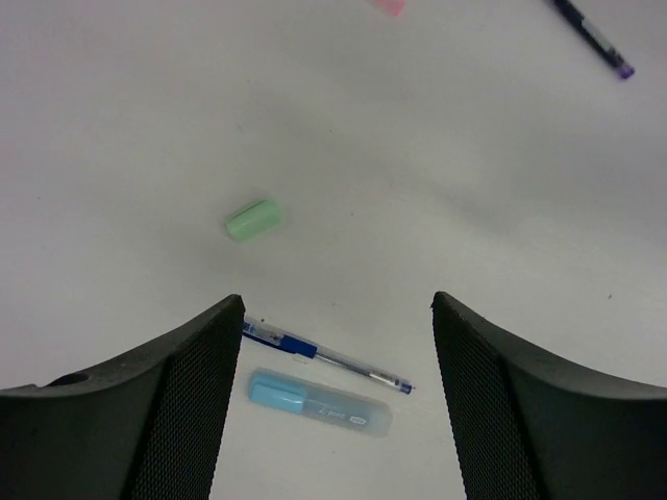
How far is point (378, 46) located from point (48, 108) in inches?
10.69

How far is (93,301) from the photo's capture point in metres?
0.335

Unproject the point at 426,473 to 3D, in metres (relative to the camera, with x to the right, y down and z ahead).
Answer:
(0.074, 0.188, 0.343)

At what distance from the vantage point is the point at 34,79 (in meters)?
0.326

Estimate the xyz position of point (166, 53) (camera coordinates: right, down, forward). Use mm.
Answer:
(-139, -159, 324)

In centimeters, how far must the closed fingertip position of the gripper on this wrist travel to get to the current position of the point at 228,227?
18.9

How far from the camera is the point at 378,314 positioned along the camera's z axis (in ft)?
1.101

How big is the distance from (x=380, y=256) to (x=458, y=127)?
12.1 cm

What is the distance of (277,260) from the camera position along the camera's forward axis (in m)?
0.333

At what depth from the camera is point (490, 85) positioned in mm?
326

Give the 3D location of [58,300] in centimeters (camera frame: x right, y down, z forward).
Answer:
(-23.3, 4.0, 33.5)

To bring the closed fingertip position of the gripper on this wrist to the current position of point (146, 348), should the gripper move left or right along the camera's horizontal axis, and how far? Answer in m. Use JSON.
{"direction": "left", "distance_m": 0.043}

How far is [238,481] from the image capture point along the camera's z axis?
1.126 feet

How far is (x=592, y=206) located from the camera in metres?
0.331

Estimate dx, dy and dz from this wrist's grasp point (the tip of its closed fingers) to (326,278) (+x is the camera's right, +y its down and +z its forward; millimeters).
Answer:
(-9, 3, 185)

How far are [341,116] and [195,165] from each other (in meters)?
0.124

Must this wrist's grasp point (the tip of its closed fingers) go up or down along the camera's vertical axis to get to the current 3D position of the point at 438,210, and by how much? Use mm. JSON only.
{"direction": "up", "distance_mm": 52}

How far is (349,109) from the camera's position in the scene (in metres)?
0.326

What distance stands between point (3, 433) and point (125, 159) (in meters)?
0.325

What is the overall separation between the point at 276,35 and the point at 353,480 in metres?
0.372

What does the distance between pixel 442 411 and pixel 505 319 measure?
0.094 m

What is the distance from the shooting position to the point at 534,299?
33.5cm
